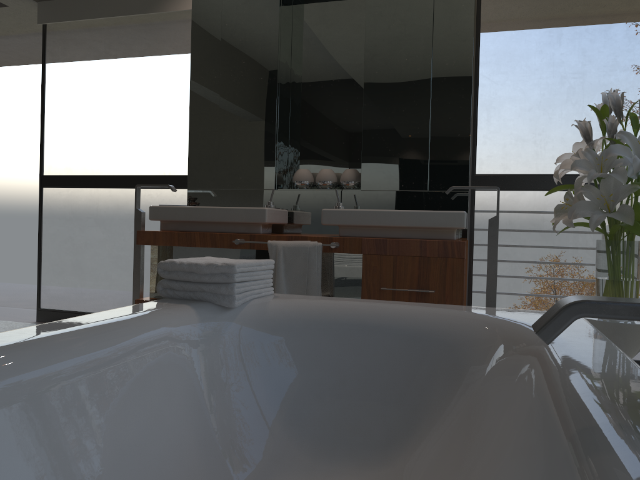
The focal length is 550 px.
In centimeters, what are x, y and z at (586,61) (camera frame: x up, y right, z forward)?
(165, 254, 529)

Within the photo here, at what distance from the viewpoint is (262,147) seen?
347 cm

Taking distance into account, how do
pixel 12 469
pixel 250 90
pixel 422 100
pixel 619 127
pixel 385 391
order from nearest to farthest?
pixel 12 469 < pixel 385 391 < pixel 422 100 < pixel 250 90 < pixel 619 127

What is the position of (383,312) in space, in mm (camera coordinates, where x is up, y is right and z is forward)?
(-257, 208, 1815)

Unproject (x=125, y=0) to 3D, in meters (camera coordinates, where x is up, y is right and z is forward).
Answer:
(1.60, -1.33, 3.78)

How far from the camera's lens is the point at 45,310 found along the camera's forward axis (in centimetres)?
407

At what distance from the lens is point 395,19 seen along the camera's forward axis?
3.23m

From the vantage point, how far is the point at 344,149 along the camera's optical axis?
3.56 metres

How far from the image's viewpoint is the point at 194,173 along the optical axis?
363 centimetres

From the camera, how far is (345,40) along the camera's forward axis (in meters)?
3.56

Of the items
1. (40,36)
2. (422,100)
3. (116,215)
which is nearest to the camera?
(422,100)

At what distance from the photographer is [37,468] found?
1.03 metres

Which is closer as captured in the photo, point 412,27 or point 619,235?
point 619,235

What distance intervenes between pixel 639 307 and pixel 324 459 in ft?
3.60

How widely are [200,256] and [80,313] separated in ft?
4.59

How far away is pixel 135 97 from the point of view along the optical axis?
6465 millimetres

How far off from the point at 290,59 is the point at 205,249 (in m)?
1.42

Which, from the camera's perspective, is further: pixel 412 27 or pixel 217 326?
pixel 412 27

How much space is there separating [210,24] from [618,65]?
3.97m

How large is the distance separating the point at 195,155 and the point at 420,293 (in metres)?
1.77

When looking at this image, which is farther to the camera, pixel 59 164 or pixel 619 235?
pixel 59 164

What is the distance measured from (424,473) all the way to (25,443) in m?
0.98

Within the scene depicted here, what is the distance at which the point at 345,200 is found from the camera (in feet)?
11.0
